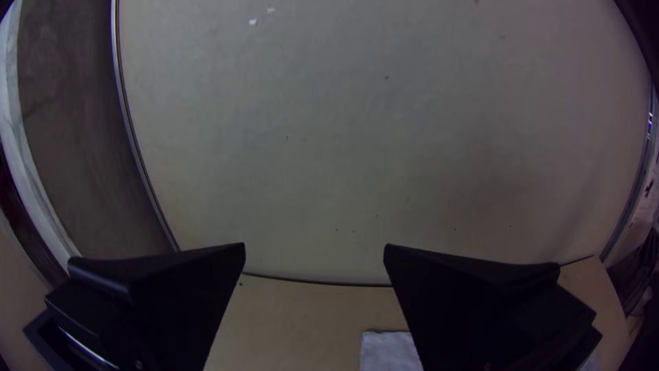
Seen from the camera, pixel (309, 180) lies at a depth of 0.382 m.
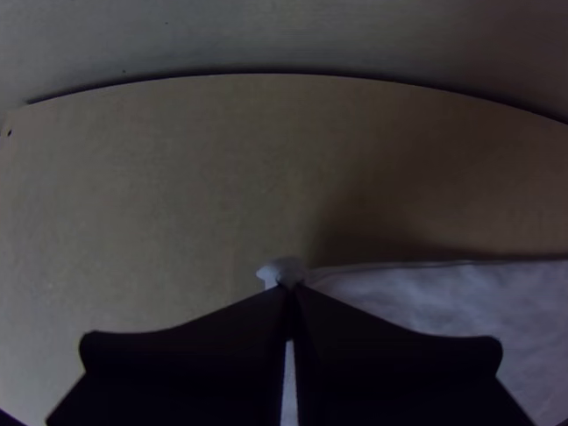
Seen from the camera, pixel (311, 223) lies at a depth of 0.159 m.
